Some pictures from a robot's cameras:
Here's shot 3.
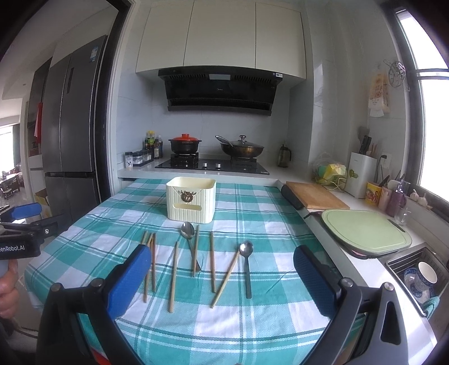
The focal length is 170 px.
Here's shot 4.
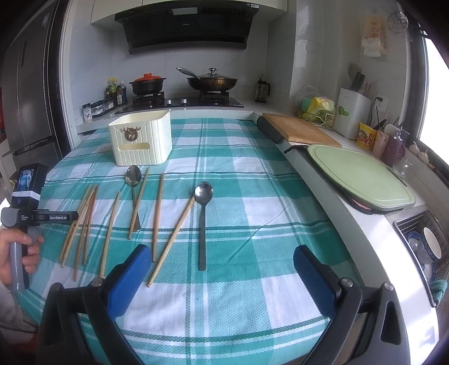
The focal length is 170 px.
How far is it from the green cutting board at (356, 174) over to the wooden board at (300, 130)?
0.268 metres.

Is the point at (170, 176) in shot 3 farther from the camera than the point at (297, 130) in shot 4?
Yes.

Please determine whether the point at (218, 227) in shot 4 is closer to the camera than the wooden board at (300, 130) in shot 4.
Yes.

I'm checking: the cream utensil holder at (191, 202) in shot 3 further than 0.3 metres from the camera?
Yes.

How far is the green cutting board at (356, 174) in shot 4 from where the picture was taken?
0.322 metres.

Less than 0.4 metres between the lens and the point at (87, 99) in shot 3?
No.

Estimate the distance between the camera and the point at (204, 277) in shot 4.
0.215 metres.

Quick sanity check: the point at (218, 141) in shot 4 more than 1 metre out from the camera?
No.

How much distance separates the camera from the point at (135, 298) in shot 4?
0.176 metres.

